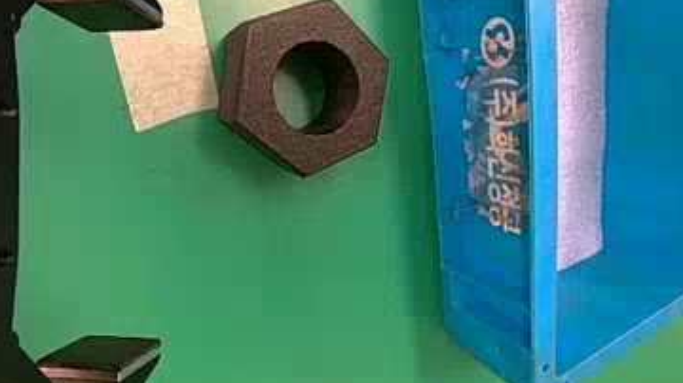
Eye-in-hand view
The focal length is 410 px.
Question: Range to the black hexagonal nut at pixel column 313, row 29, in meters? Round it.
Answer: I'd estimate 0.22 m.

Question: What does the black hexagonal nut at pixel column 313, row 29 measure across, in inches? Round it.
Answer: About 3 in.

